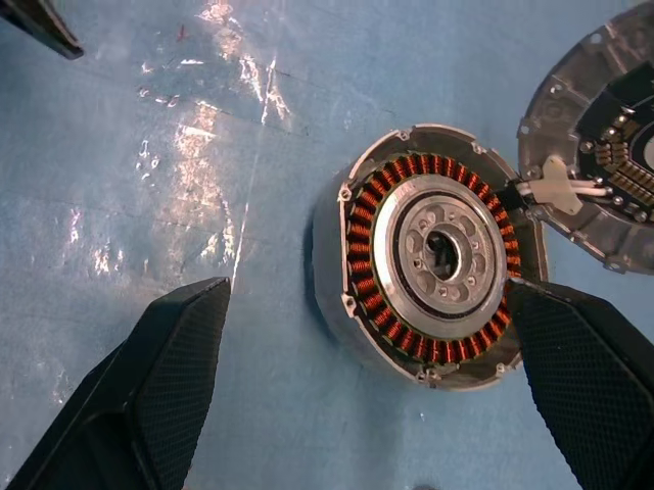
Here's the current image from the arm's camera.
(1) Tell me the distance from the camera to the point at <66, 162>.
Solution: 13.9 centimetres
(2) Let me know the depth of the point at <339, 131>.
Solution: 19.6 centimetres
(3) What's the distance from my viewpoint to the point at <555, 197>?
Solution: 15.3 centimetres
(4) Which object lies further away from the lens, the point at <255, 127> or the point at <457, 70>?
Solution: The point at <457, 70>
(5) the depth at the point at <608, 109>?
Solution: 13.9 centimetres
(6) Find the distance between the point at <155, 70> and the camera.
Solution: 15.9 centimetres
